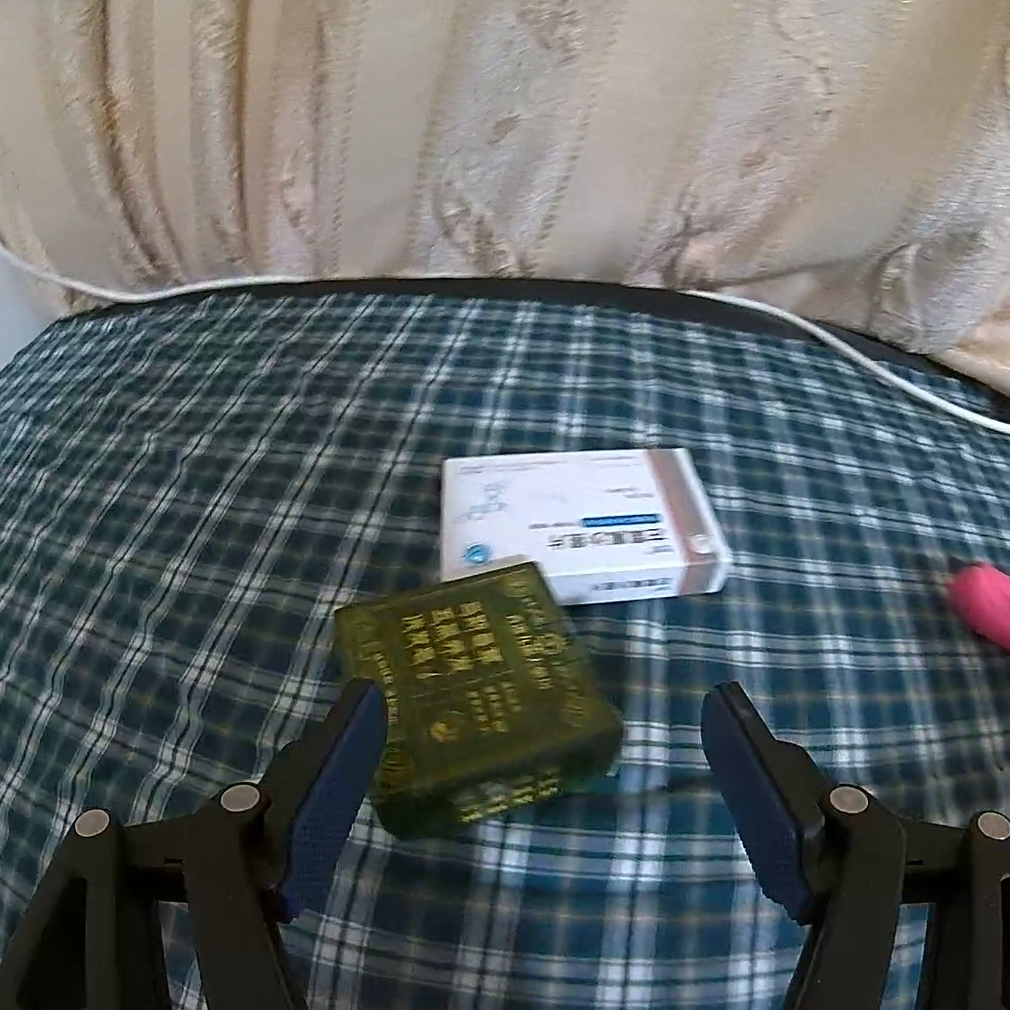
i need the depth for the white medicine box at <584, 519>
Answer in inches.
7.8 in
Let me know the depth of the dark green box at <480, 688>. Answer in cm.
13.8 cm
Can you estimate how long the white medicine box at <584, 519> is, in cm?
10.1 cm
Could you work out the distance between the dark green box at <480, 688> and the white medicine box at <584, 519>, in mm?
81 mm
